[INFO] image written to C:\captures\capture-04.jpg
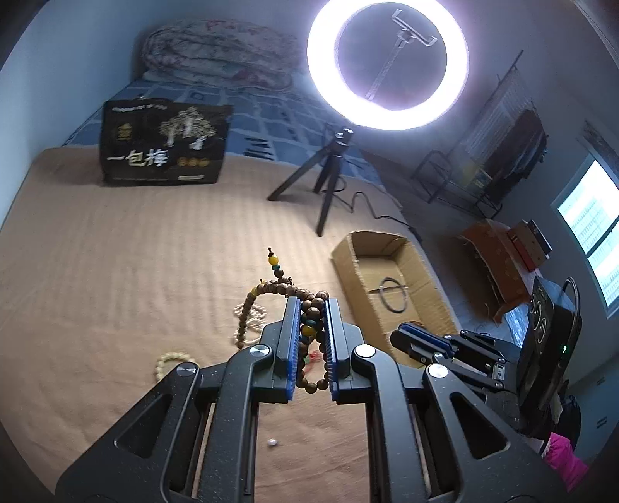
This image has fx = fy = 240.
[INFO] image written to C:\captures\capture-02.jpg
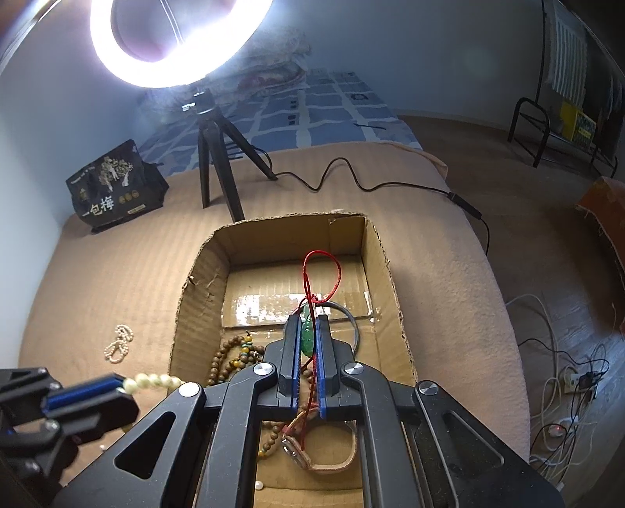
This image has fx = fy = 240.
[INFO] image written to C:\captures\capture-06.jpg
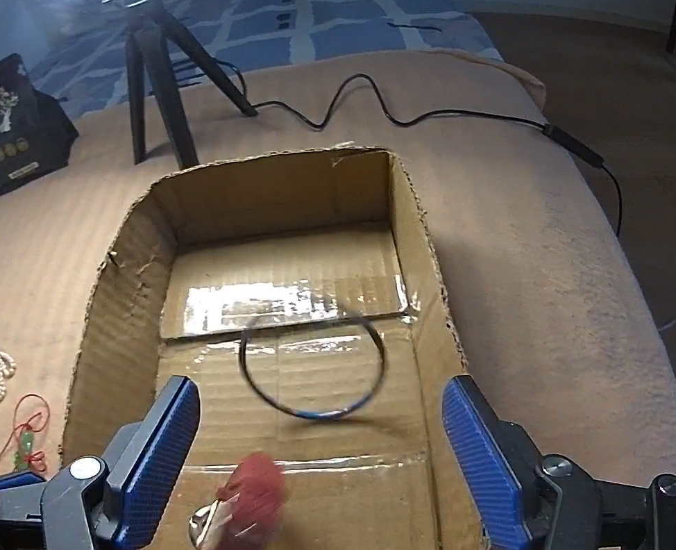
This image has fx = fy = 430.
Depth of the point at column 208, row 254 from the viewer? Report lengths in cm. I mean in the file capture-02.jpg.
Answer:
23.4
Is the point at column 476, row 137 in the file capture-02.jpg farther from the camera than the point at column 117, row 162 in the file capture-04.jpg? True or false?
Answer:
True.
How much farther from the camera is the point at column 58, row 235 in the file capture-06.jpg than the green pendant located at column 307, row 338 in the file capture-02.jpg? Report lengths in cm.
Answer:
23.0
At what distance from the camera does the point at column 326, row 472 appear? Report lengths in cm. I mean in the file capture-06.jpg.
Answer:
19.7
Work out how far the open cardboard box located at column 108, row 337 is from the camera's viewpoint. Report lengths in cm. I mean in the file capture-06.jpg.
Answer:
20.8
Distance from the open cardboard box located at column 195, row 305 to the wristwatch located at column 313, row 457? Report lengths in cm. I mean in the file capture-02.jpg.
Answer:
17.3
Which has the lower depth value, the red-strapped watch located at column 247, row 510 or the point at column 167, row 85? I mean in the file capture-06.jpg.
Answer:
red-strapped watch located at column 247, row 510
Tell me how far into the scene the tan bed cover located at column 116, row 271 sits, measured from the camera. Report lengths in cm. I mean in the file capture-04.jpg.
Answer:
24.0
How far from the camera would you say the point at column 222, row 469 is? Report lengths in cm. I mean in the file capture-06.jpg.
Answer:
20.1
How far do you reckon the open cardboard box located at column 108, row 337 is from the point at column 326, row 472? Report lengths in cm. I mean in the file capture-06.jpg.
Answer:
13.6
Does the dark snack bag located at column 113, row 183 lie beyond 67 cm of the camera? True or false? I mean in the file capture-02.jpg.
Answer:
False.
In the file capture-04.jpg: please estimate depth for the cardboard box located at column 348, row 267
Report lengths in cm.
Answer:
36.4
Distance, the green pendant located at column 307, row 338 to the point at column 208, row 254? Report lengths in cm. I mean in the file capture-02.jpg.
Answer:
16.5
